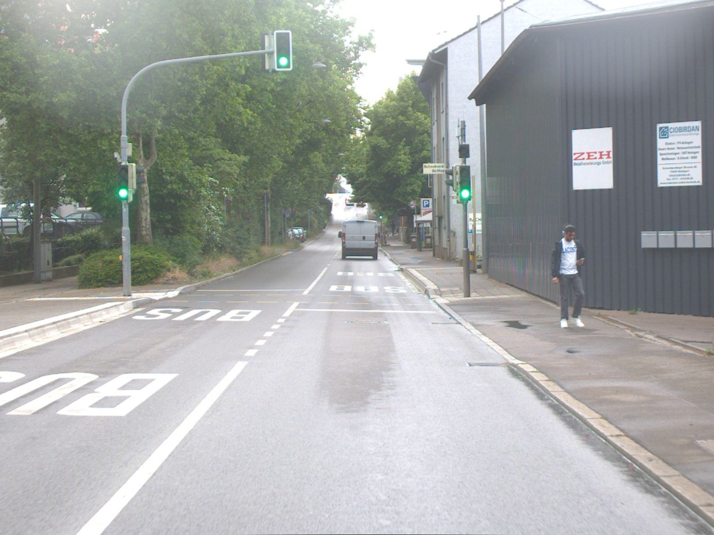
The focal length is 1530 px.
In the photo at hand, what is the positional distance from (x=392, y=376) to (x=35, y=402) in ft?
15.1

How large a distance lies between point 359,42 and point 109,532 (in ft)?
209

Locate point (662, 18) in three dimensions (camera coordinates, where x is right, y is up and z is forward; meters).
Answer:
(5.66, 4.58, 28.27)

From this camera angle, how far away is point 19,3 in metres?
43.6

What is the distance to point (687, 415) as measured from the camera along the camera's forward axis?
492 inches

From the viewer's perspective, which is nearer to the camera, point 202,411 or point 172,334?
point 202,411

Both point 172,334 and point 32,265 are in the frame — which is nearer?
point 172,334

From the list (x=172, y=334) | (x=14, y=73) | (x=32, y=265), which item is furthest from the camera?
(x=32, y=265)

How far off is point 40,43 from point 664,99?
65.8 ft

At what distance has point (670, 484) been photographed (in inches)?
375

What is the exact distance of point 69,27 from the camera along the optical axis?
163 ft

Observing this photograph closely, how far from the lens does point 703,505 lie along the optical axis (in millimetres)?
8637

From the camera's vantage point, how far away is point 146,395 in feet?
48.4

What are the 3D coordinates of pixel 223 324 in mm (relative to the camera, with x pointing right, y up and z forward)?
(-2264, -964, 26043)

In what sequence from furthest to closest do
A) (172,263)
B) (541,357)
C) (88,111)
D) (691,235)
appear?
(88,111) → (172,263) → (691,235) → (541,357)

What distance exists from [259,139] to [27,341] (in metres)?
48.2

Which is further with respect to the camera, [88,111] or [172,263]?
[88,111]

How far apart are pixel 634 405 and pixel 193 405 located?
3996 millimetres

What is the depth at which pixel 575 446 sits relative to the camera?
11.3 meters

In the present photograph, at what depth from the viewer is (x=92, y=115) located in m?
43.5

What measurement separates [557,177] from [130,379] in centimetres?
1927

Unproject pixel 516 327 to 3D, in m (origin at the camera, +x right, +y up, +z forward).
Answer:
(2.69, -1.01, 25.69)

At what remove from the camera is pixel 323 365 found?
1845 cm
